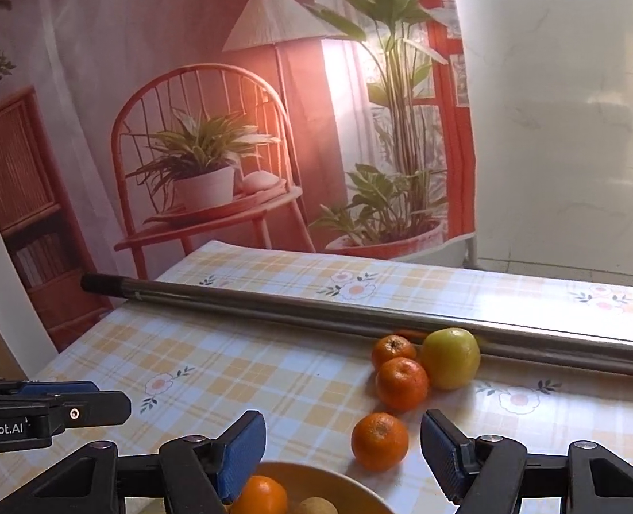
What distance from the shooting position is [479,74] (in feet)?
3.826

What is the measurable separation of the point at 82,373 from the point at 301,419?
0.281 m

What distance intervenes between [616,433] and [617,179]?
1182mm

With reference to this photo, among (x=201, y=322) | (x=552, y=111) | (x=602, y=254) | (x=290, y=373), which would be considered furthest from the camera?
(x=602, y=254)

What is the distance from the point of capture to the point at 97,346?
1.543 feet

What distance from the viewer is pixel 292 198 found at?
3.380ft

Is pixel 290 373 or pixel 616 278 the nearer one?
pixel 290 373

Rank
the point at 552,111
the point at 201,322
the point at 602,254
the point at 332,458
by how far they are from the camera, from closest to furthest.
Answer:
the point at 332,458 → the point at 201,322 → the point at 552,111 → the point at 602,254

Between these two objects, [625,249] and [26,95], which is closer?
[26,95]

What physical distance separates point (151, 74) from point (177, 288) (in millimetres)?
579

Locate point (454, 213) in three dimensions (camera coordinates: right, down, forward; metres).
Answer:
(0.384, -0.128, 1.169)

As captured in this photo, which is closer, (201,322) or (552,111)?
(201,322)

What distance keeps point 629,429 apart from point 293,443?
0.247 metres

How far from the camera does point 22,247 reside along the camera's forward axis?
2.820 feet

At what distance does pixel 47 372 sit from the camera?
441mm

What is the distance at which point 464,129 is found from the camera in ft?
3.541

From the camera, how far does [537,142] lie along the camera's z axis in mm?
1171

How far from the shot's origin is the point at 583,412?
0.826ft

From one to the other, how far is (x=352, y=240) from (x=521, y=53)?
76.9 cm

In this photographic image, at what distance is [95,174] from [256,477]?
856 mm

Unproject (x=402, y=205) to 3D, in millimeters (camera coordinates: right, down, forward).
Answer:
(223, -137, 1111)

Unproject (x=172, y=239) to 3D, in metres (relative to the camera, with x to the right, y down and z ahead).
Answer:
(-0.341, -0.048, 0.981)

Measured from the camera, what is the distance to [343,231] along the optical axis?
3.638 ft
